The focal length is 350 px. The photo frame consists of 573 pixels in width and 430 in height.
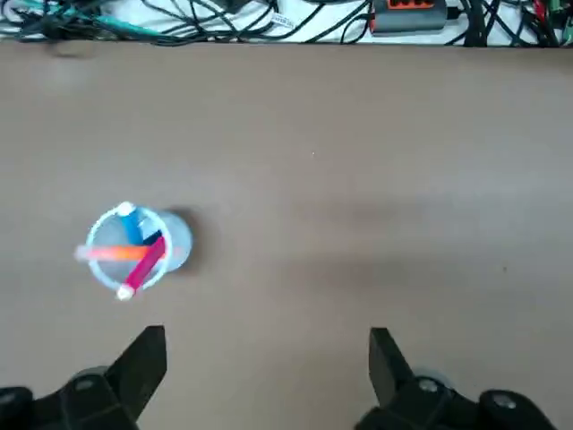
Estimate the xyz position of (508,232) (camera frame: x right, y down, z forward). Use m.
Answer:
(0.302, 0.017, 0.471)

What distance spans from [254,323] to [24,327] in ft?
1.028

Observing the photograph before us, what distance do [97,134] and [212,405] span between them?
0.399 meters

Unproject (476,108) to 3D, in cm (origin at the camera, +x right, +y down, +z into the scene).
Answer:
(25.5, -15.0, 46.5)

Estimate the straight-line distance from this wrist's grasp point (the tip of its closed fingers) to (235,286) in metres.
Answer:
0.322

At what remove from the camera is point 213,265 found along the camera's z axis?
1.536ft

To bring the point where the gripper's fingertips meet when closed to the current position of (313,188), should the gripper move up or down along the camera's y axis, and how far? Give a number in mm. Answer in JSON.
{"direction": "up", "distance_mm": 93}

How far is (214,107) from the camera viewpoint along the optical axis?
1.519ft

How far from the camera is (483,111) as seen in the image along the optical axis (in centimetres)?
46.5

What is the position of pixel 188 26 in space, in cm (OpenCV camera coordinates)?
(-13.2, -25.7, 45.8)

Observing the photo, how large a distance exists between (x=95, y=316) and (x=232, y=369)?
0.655 feet

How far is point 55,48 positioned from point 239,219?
335 mm

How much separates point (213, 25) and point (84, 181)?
0.270m

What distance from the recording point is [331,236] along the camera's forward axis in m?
0.469

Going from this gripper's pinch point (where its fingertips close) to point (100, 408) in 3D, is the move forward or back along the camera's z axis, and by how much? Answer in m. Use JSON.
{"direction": "back", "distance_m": 0.074}

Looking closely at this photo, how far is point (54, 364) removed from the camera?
1.541 feet

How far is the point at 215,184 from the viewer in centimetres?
46.5

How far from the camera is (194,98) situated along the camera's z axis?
46.2 cm

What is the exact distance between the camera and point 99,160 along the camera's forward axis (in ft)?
1.520

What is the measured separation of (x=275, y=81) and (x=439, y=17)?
0.224m

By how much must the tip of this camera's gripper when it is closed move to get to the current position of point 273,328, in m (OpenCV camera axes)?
(-0.011, 0.096, 0.315)

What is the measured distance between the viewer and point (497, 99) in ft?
1.526
